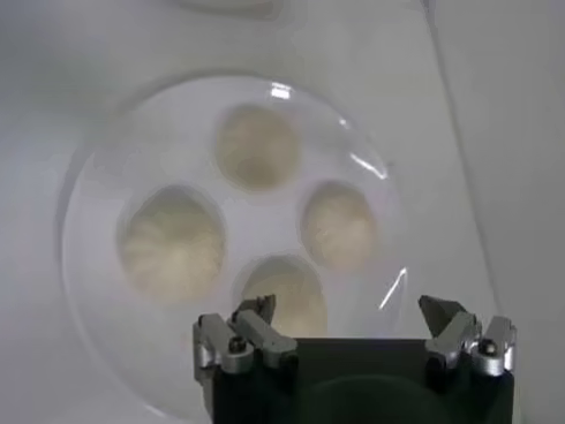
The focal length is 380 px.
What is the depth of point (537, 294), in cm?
46.6
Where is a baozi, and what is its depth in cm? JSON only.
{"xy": [260, 148], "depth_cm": 36.9}
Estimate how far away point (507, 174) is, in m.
0.48
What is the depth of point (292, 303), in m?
0.35
